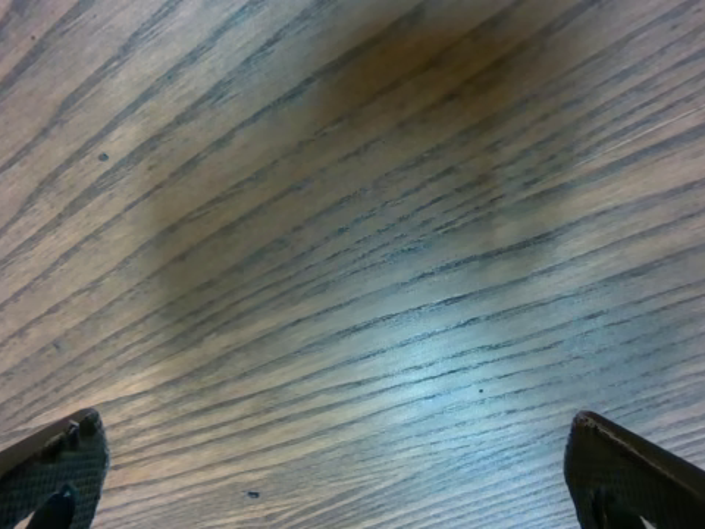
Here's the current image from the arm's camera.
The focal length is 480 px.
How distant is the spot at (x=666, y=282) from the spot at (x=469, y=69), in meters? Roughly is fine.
0.07 meters

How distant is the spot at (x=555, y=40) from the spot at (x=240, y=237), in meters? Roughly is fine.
0.08 meters

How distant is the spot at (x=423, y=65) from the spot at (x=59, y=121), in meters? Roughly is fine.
0.09 meters

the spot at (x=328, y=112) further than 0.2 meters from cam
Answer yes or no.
No

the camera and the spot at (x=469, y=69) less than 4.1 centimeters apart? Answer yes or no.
No

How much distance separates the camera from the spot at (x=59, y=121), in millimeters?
110 millimeters

